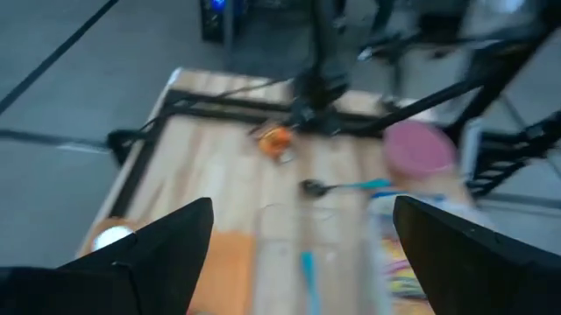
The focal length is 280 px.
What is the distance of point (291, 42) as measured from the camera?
2.557 m

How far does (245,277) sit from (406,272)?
0.258 metres

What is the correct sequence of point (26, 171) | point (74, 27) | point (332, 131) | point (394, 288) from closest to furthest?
point (394, 288) < point (332, 131) < point (26, 171) < point (74, 27)

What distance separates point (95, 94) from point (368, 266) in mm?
2179

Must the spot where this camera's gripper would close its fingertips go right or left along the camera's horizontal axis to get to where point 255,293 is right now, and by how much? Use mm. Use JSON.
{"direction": "left", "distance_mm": 54}

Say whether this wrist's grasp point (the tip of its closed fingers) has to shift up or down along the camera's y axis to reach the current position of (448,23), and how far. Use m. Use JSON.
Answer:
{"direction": "up", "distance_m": 0.184}

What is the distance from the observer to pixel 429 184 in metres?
0.668

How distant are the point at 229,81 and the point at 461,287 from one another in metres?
0.818

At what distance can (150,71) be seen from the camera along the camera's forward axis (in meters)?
2.218

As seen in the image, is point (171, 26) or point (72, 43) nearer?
point (72, 43)

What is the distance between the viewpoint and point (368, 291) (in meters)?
0.490

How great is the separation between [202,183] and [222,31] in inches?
86.66

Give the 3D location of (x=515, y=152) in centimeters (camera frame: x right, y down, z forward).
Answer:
(62.5, -2.0, 75.0)

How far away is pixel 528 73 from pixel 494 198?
72.41 inches

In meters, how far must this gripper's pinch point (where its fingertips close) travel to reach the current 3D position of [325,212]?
0.488

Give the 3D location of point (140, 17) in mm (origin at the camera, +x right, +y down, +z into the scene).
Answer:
(-1384, -1394, 2748)

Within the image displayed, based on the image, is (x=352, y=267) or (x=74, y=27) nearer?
(x=352, y=267)

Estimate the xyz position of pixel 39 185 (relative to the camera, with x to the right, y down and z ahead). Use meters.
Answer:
(-1.289, 0.137, 1.487)

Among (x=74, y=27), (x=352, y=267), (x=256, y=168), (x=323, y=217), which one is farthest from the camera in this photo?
(x=74, y=27)

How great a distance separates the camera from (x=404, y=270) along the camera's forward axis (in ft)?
1.425

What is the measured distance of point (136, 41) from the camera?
2.465 metres

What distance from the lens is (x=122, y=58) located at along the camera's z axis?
228.9 cm

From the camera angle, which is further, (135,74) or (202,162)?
(135,74)

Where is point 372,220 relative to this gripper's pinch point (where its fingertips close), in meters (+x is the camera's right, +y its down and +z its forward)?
(0.121, 0.069, 0.305)

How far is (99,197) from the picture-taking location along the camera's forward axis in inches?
58.38

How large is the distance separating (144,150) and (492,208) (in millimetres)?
1973

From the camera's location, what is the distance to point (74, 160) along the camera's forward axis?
1.612 meters
